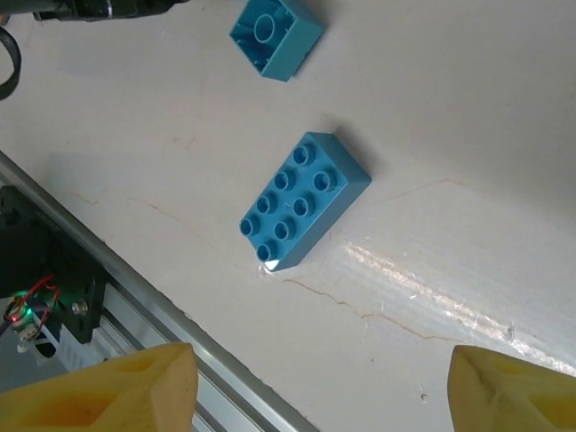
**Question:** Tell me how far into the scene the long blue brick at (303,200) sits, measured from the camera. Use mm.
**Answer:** ~195 millimetres

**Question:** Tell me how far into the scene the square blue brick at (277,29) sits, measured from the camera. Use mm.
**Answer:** ~201 millimetres

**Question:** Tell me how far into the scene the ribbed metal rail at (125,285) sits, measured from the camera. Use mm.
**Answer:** ~349 millimetres

